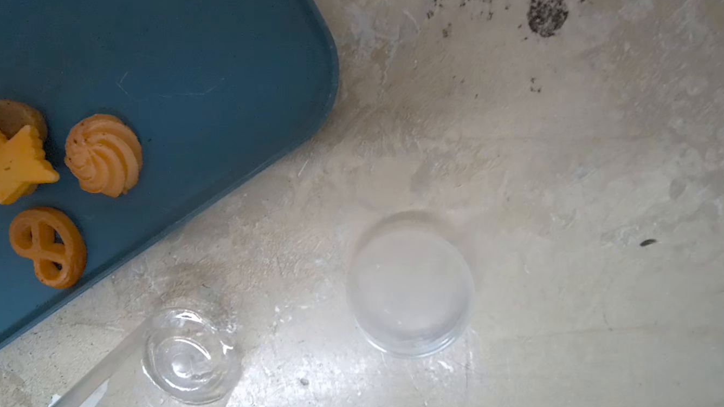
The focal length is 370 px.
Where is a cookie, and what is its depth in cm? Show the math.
Position in the image: (103, 156)
Edges: (74, 175), (135, 136)
Apparent size = sqrt((135 - 74)^2 + (175 - 136)^2) = 72 px
True size: about 3.8 cm
Distance from the camera = focal length * true size / apparent size = 370 * 3.8 / 72 = 19.5 cm
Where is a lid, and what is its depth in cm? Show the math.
Position in the image: (412, 285)
Edges: (390, 353), (430, 223)
Apparent size = sqrt((430 - 390)^2 + (353 - 223)^2) = 136 px
True size: about 7.1 cm
Distance from the camera = focal length * true size / apparent size = 370 * 7.1 / 136 = 19.3 cm
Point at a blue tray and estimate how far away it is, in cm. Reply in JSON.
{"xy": [142, 24], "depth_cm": 19.1}
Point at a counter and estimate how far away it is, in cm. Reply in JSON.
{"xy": [591, 192], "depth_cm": 18.1}
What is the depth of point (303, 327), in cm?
20.9
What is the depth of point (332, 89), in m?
0.17
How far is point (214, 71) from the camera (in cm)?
19.0
